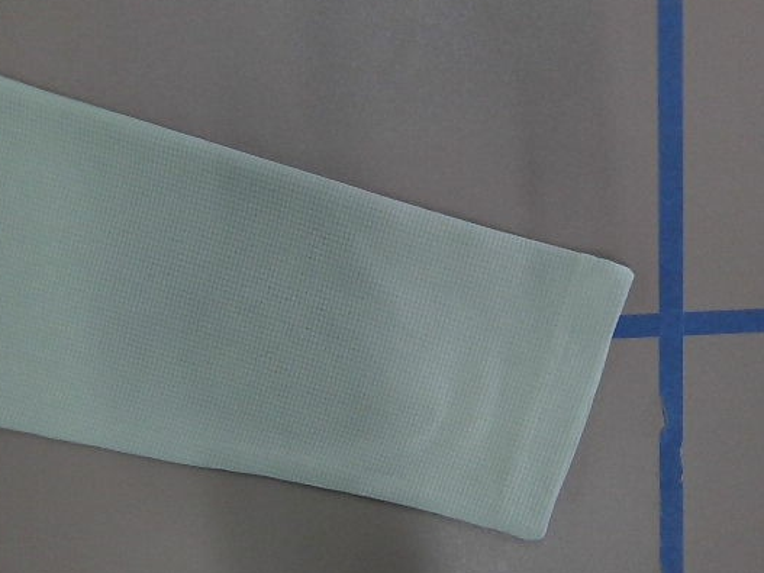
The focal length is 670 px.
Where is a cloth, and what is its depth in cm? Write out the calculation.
Pixel: (152, 290)
Endpoints: (191, 463), (282, 166)
Size in the image = √((282 − 191)² + (463 − 166)²) = 311 px
True size ≈ 13.8 cm
Distance from the camera = focal length × true size ÷ size in the image = 670 × 13.8 ÷ 311 = 29.7 cm
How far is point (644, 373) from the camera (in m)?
0.287
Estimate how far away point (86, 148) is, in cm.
28.9
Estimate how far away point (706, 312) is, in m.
0.283
